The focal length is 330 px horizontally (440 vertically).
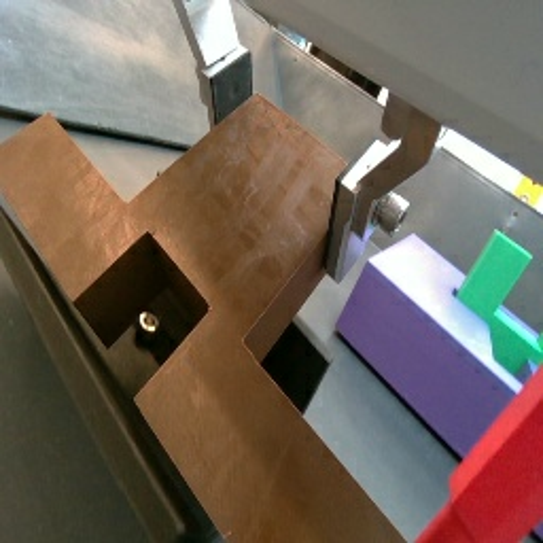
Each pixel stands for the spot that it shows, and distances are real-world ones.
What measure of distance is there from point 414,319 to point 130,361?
188mm

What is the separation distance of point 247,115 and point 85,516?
12.3cm

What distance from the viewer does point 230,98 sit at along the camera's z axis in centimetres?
14.0

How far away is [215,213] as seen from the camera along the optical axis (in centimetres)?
11.5

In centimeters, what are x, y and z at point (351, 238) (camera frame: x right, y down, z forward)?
(2.9, -0.8, 11.4)

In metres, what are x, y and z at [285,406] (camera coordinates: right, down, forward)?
(0.005, 0.027, 0.089)

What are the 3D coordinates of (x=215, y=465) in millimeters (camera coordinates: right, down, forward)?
(-13, 36, 82)

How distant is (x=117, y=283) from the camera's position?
0.11 m

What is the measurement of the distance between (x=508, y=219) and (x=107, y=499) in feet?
1.77

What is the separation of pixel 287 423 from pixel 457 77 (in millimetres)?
68

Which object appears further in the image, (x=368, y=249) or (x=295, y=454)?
(x=368, y=249)

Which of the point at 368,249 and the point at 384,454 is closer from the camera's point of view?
the point at 384,454

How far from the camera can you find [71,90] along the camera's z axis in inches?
11.06

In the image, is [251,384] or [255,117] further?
[255,117]

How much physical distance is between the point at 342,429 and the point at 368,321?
0.257 ft

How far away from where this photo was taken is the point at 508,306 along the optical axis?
454 millimetres

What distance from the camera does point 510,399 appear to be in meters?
0.21

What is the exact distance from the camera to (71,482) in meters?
0.11

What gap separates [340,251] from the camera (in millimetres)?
115

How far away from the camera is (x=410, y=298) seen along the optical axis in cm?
23.4

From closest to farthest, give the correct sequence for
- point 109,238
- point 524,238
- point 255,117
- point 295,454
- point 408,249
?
point 295,454, point 109,238, point 255,117, point 408,249, point 524,238

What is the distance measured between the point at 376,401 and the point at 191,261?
17.6cm

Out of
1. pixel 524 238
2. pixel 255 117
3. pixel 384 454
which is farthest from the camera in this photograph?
pixel 524 238
